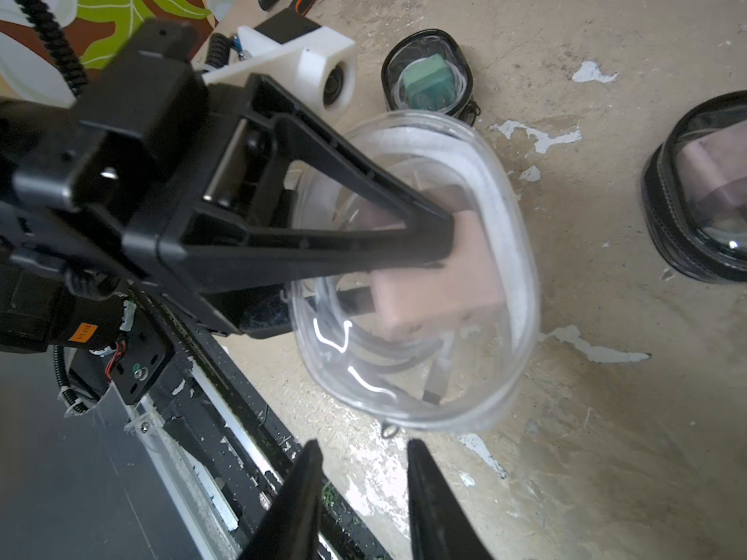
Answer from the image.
Quick check: fingertips to the pink plug seen at [734, 193], along the approach axis, how far?
12.0 cm

In which lateral direction, left or right, does the teal plug seen at [427, 80] sit relative to the gripper?
right

Hey, is the dusty-pink plug seen at [444, 295] within 10 cm of your fingertips right now?
yes

How far does the TCP still need to travel forward to reach the level of the teal plug seen at [427, 80]?
26.6 cm

Should the TCP slide left or right to align with the pink plug seen at [734, 193]?
right

In the wrist-mounted camera's frame, is an up or a down shift needed to point at the teal plug seen at [427, 80]?
up

